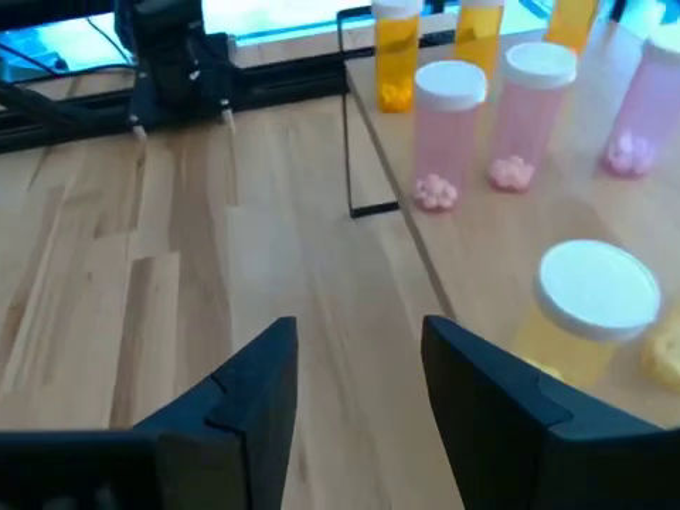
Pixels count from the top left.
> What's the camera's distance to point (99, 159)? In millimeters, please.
approximately 515 millimeters
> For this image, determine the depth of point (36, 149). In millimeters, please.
approximately 538 millimeters
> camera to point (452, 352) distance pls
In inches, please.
approximately 3.4 inches
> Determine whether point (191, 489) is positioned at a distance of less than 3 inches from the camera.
yes
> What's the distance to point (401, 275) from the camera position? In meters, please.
approximately 0.382 meters
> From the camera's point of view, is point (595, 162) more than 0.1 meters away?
yes
